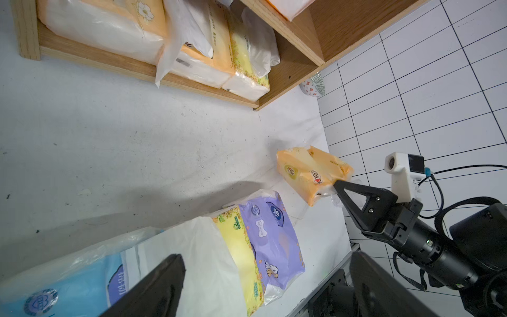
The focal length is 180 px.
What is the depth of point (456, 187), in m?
0.510
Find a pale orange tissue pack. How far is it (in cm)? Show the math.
Pixel: (310, 168)
Opposite edges: (294, 148), (334, 190)
Span in the image = √((334 − 294)² + (190 − 148)²) = 58 px
True span ≈ 10.2 cm
Depth = focal length × true span / span in the image = 180 × 10.2 / 58 = 31.7 cm
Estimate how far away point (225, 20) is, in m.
0.279
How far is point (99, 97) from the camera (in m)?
0.197
